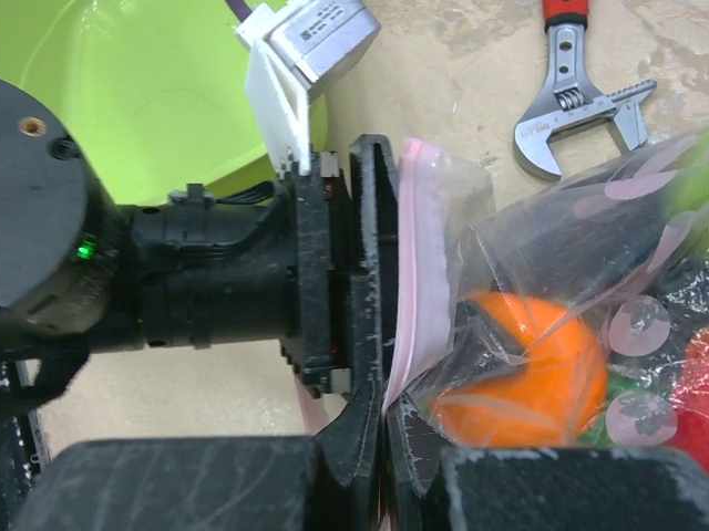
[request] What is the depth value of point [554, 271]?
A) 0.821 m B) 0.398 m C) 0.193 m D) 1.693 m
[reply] C)
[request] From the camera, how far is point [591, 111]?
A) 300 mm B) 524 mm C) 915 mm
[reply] A)
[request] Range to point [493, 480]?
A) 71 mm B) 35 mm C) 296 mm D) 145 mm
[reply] B)
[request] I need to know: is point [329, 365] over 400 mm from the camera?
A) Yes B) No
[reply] B)
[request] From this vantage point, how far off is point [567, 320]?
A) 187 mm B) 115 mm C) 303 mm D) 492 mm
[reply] A)
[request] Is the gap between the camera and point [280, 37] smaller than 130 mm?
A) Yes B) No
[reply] B)
